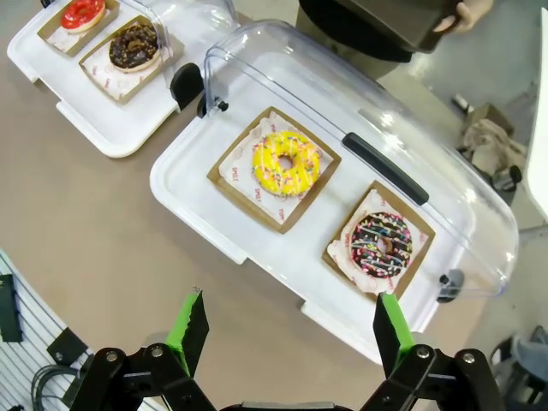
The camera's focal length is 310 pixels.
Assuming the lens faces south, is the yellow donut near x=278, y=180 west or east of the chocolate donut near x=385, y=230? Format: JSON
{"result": "east"}

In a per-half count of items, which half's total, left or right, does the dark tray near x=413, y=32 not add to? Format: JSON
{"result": "left"}

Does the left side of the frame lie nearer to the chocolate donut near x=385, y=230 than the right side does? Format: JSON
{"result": "no"}

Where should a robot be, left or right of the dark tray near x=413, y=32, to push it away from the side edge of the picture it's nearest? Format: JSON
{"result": "right"}

